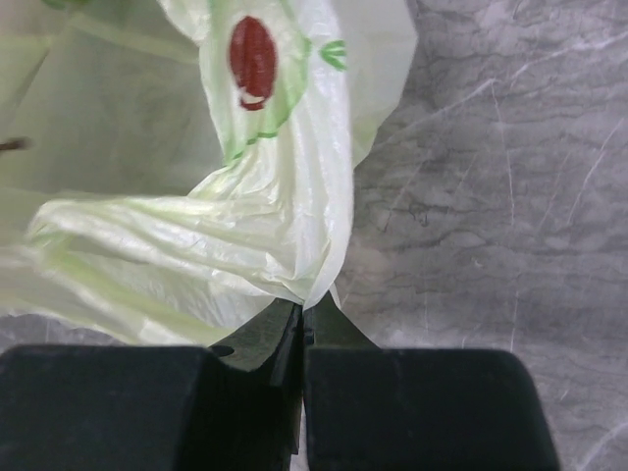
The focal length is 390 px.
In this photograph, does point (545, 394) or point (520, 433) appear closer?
point (520, 433)

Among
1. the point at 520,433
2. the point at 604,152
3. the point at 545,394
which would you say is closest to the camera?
the point at 520,433

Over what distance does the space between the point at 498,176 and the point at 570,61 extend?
2.22 inches

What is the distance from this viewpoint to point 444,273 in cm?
19.6

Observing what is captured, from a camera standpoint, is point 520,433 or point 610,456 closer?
point 520,433

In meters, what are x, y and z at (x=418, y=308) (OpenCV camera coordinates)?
(0.051, 0.040, 0.203)

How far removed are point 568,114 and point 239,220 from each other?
0.151 metres

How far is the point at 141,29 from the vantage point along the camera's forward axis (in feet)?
0.739

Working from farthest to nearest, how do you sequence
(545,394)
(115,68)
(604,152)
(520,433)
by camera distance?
(115,68) → (545,394) → (604,152) → (520,433)

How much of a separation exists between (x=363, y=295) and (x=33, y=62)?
25.5cm

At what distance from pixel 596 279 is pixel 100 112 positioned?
29.2cm

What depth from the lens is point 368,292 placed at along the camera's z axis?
0.211 meters

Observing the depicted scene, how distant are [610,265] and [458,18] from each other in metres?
0.133

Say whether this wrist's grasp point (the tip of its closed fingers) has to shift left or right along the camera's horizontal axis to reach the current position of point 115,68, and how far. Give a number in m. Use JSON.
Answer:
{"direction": "left", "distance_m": 0.123}

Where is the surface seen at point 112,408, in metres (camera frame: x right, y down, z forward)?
(-0.017, 0.014, 0.031)

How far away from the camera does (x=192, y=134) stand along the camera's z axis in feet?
0.739

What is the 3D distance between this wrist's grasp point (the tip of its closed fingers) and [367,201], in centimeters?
7.2

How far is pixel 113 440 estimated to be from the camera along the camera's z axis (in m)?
0.029

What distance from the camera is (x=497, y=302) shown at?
0.623ft

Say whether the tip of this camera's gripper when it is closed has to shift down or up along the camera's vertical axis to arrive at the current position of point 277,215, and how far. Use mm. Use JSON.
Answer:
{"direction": "up", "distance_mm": 24}

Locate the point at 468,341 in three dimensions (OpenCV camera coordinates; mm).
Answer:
(75, 56, 197)

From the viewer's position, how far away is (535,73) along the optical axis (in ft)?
0.564

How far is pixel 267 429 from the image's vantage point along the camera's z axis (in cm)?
6.0

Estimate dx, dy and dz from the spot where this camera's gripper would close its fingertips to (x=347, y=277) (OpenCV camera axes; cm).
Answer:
(2.0, 0.6, 6.4)

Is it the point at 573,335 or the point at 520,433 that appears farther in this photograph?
the point at 573,335

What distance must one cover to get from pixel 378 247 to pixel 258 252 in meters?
0.092

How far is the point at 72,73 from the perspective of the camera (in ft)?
0.797
